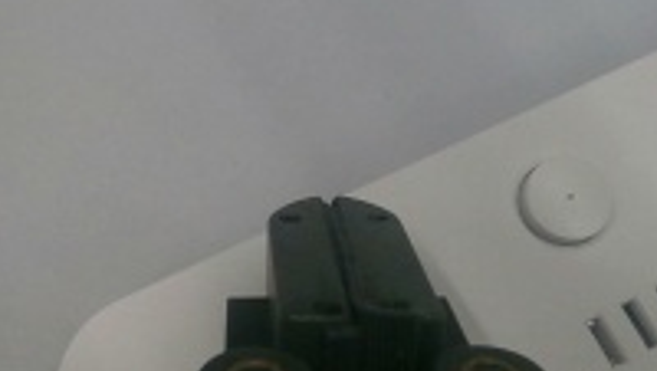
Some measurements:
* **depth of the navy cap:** can't see any navy cap
* **camera-nearest of the round white button and point 372,228:** point 372,228
